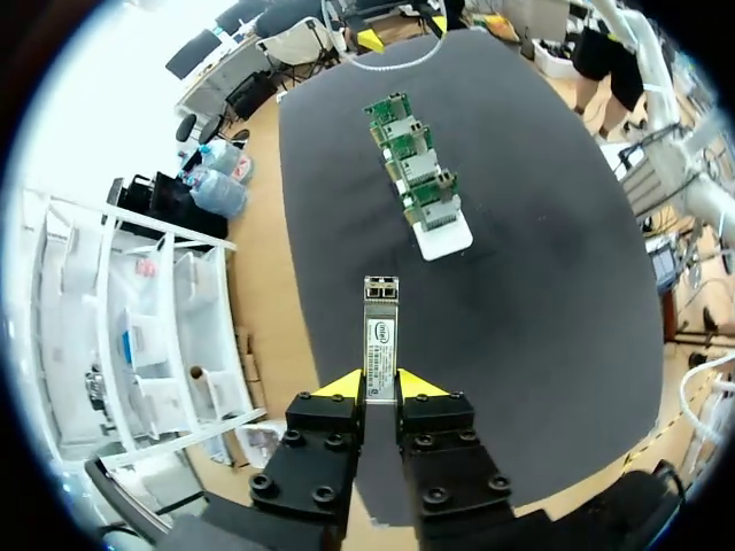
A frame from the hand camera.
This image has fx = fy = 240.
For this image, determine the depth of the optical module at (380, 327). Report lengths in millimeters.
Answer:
115mm.
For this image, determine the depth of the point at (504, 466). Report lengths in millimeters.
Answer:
282mm.
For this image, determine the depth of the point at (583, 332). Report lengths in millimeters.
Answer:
279mm.
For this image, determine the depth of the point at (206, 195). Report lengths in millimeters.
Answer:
1216mm.
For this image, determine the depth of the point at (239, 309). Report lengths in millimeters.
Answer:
1415mm.
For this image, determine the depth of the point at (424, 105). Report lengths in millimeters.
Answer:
403mm.
